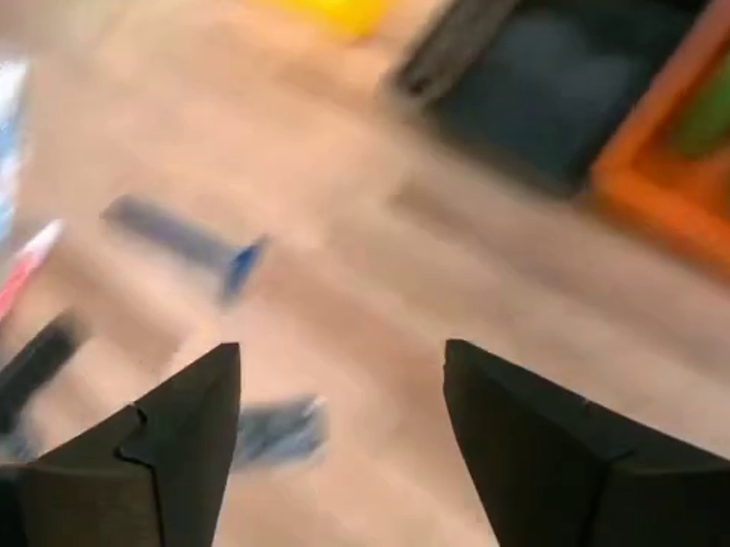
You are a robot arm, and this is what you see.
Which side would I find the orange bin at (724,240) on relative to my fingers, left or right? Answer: right
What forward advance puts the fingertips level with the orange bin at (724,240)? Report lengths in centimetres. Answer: 10.3 cm
